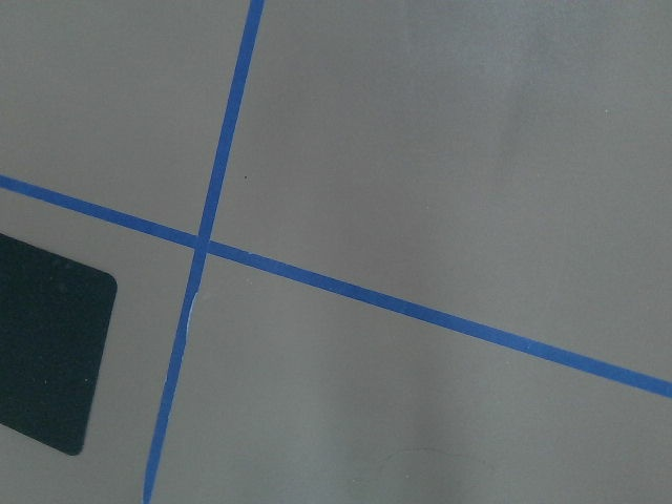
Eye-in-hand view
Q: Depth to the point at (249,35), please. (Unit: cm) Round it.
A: 33 cm
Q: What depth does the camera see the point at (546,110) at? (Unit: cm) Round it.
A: 30 cm
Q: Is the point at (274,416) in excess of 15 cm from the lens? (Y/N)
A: Y
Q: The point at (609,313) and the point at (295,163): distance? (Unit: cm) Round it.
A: 23 cm
